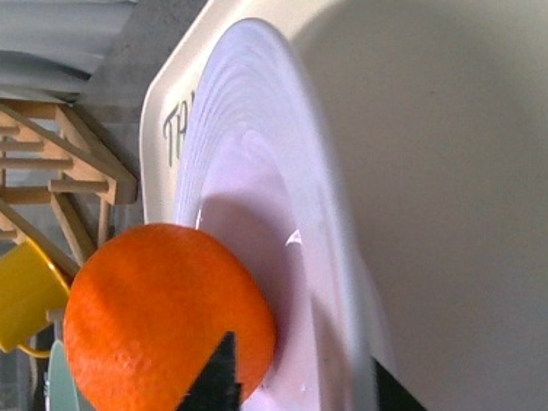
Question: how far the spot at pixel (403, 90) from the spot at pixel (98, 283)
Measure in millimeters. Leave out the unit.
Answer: 103

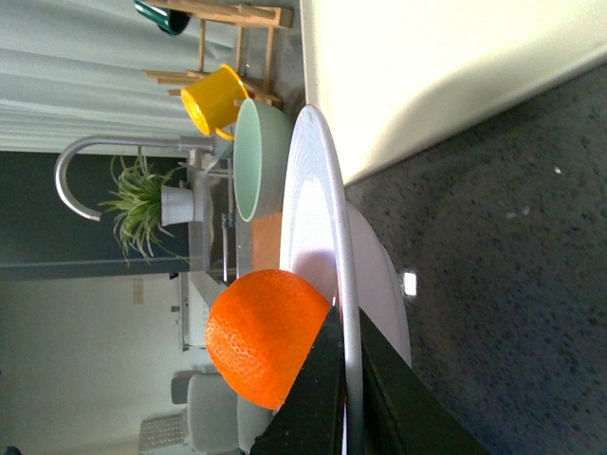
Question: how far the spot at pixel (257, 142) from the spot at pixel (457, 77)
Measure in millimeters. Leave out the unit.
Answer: 288

